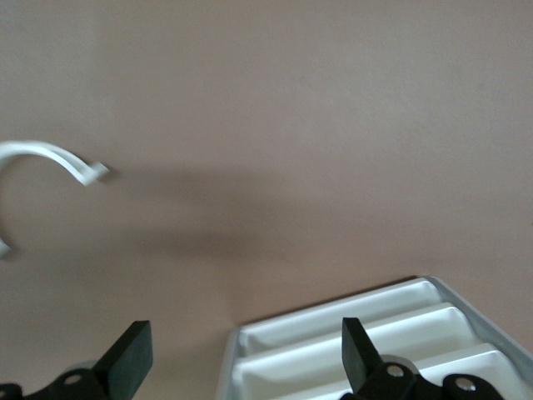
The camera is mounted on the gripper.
What is the depth gap between the gripper fingertips and the white curved clip, along the approach direction only? [cm] Answer: 21.8
the move, not forward, that aims the claw at the white curved clip? [cm] Answer: left: 20.4 and up: 7.7
